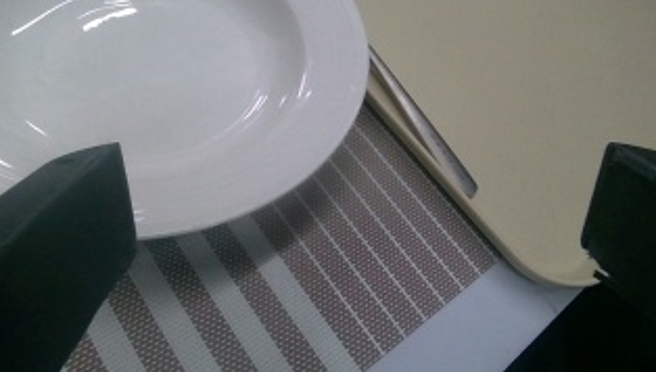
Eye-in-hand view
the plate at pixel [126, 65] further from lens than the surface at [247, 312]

Yes

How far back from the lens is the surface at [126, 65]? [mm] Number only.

229

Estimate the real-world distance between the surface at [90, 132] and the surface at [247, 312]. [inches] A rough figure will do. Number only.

4

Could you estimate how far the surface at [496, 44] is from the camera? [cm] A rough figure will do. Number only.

30

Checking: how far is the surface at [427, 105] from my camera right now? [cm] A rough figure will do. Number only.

26

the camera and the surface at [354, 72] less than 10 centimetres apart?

No

